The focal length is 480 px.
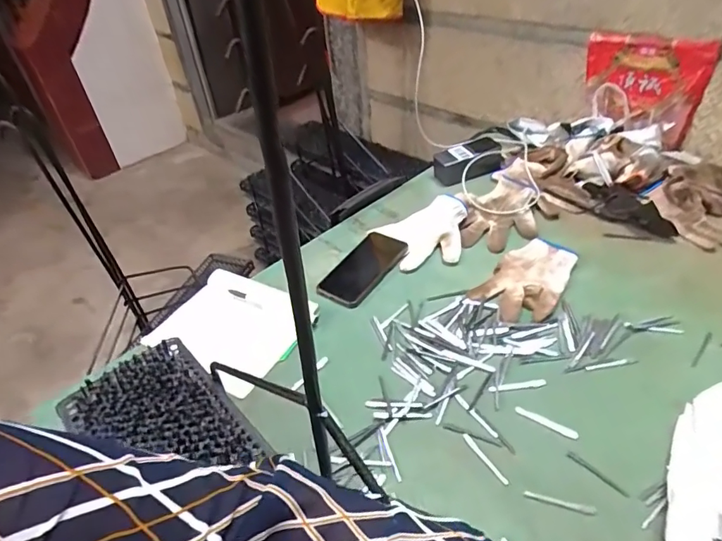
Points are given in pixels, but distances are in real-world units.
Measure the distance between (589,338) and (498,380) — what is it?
0.142 m

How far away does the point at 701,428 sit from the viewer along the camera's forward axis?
19.66 inches

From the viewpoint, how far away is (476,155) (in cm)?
91.6

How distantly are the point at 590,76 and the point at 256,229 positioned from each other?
1.149 metres

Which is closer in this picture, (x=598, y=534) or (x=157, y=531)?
(x=157, y=531)

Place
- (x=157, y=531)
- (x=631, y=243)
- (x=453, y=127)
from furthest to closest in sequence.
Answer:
1. (x=453, y=127)
2. (x=631, y=243)
3. (x=157, y=531)

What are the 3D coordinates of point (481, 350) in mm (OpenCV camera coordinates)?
(160, 106, 635)

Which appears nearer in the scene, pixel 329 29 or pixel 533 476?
pixel 533 476

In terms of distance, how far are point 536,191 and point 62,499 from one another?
851 millimetres

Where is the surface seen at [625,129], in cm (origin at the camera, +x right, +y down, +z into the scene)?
(49.9, -26.7, 90.4)

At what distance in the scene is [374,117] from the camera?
4.919 feet

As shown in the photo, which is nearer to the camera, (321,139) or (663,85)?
(663,85)

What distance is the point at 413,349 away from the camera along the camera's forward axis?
63.8cm

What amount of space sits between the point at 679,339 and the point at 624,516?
0.266m

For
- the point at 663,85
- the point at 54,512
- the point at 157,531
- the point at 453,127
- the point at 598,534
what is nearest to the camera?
the point at 54,512

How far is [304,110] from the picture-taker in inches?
110.81

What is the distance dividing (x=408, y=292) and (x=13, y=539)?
23.58 inches

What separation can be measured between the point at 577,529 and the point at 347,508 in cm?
32.7

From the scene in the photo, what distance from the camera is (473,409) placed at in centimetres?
56.4

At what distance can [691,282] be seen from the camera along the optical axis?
69.3cm

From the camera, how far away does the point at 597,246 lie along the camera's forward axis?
2.538ft

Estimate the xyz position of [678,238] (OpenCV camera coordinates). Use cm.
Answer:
(49.9, -5.0, 75.4)

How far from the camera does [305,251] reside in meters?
0.833
